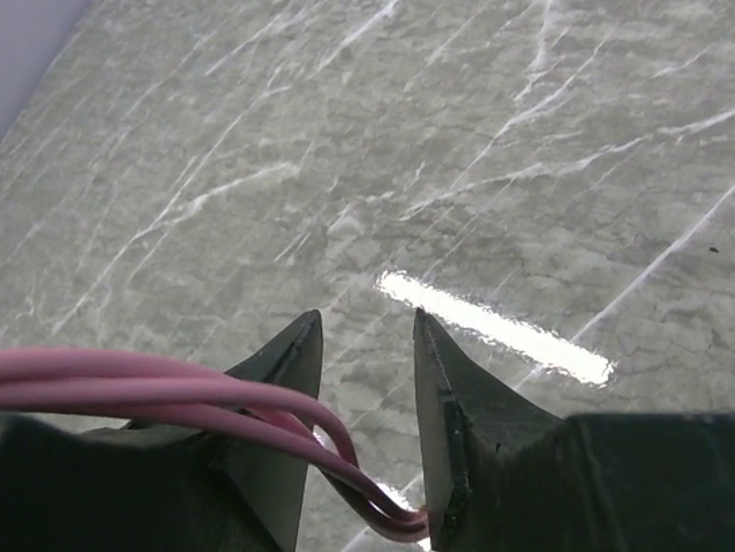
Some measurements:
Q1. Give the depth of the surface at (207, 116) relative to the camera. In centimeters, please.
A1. 42.6 cm.

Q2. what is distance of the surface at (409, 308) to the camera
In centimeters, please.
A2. 27.4 cm.

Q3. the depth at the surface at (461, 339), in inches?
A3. 10.0 in.

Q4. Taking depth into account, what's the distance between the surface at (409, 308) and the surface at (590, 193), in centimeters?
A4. 10.4 cm.

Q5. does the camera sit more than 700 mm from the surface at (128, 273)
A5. No.

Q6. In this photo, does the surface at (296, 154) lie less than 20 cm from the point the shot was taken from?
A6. No.

